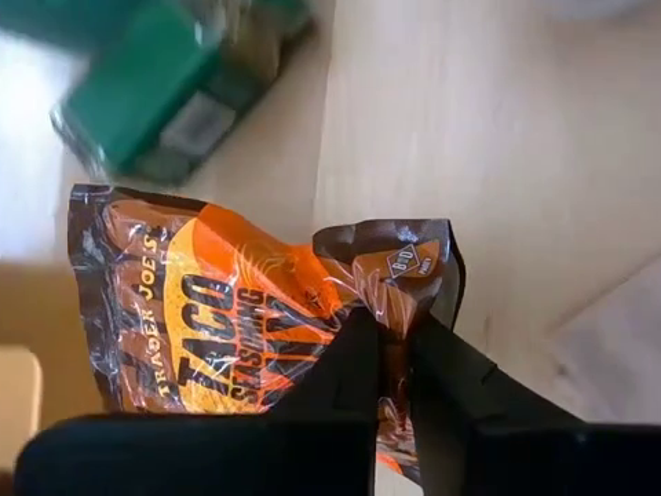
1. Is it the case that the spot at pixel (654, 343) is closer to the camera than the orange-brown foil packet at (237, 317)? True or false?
false
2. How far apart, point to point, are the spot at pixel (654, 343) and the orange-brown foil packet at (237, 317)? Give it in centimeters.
Roughly 13.5 cm.
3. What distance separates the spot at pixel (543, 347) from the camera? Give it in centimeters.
That's 15.8 cm.
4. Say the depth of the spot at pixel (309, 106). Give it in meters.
Around 0.190 m.
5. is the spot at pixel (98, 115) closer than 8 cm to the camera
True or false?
false
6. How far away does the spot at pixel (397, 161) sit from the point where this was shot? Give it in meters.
It's roughly 0.177 m from the lens.
